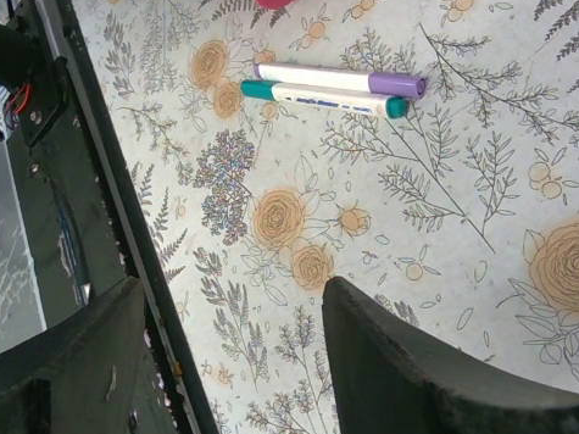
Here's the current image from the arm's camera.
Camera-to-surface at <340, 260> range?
31.6 centimetres

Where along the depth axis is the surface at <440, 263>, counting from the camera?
28.3 centimetres

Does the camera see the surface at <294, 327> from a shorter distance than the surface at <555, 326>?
no

